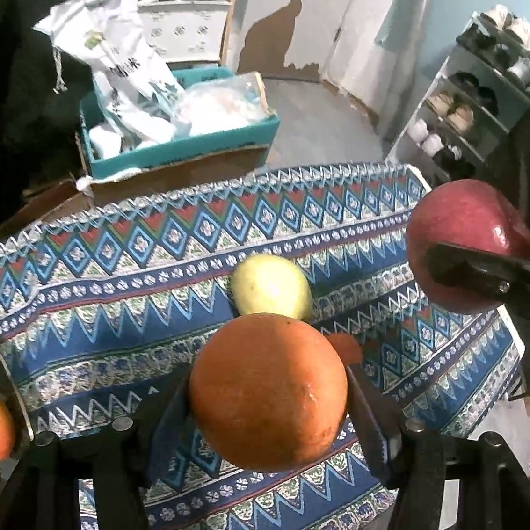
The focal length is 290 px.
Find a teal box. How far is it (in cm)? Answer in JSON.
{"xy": [180, 141], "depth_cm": 39.2}
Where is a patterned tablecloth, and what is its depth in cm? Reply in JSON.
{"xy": [105, 305], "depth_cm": 23.5}
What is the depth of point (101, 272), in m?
0.248
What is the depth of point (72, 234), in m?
0.243
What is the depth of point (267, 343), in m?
0.094
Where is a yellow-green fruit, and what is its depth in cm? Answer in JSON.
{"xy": [272, 286], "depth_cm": 23.6}
